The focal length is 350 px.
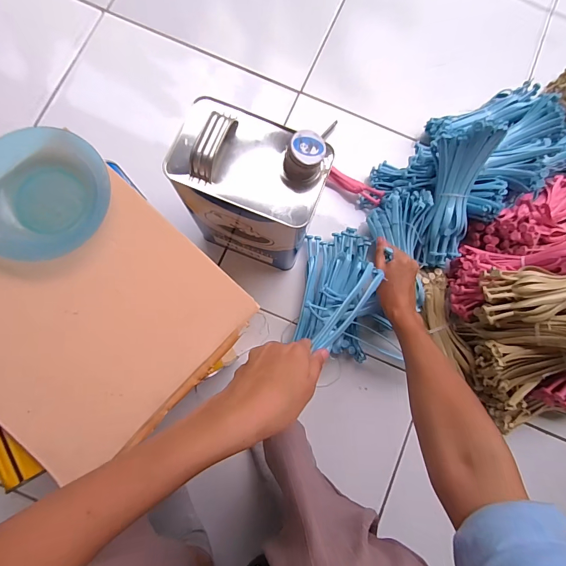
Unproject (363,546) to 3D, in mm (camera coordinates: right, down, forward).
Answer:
(50, 163, 219)

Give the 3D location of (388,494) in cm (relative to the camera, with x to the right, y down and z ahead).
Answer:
(16.4, 32.7, 54.5)

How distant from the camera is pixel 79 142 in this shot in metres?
0.342

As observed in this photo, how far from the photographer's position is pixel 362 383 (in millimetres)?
582

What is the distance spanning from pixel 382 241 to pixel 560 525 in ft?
1.160

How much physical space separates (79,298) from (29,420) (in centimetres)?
11.6

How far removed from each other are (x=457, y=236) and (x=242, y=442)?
478mm

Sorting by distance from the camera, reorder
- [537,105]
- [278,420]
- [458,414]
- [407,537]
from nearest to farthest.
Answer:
[278,420]
[458,414]
[407,537]
[537,105]

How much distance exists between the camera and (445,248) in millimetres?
557

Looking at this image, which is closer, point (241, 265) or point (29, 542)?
point (29, 542)

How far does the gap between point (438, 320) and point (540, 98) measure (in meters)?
0.424

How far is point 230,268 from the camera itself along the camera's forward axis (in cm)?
61.0

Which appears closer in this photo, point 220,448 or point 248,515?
point 220,448

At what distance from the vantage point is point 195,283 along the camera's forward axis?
349 mm

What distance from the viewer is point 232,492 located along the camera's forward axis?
1.772 feet

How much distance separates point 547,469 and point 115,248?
2.476ft

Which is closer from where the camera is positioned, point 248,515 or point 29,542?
point 29,542

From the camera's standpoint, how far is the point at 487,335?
50.9 cm

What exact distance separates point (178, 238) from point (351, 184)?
356mm

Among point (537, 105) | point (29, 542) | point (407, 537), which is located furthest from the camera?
point (537, 105)

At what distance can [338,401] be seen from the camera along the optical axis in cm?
57.7

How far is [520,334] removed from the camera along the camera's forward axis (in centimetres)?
49.2

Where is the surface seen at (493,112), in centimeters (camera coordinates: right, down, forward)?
(36.6, -29.7, 61.4)
